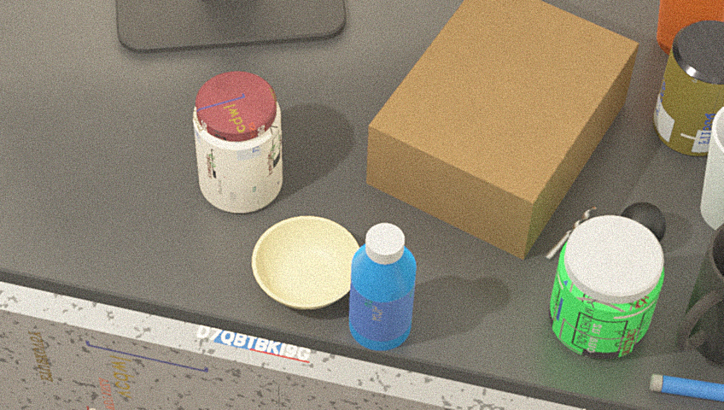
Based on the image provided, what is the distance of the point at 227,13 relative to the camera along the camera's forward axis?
61.42 inches

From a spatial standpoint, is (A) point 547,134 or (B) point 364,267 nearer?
(B) point 364,267

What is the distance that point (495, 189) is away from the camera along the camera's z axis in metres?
1.36

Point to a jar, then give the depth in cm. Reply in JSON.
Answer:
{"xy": [606, 287], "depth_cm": 127.8}

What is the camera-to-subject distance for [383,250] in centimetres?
126.1

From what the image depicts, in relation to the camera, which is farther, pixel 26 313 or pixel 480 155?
pixel 480 155

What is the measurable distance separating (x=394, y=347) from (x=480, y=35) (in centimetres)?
29.7

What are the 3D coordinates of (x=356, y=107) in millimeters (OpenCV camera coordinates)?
(-5, -91, 1508)

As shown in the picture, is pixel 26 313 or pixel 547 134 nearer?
pixel 26 313

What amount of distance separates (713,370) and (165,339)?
521 mm

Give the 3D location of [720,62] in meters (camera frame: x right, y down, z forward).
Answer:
(0.310, -0.123, 1.404)

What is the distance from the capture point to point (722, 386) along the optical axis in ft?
4.35

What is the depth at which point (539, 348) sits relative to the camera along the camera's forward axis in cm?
135.9

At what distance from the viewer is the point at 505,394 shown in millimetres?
1027

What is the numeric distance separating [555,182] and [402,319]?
18.4 cm

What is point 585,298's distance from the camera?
1292 mm

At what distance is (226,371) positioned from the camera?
1.05m

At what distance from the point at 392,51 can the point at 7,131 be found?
1.206 ft
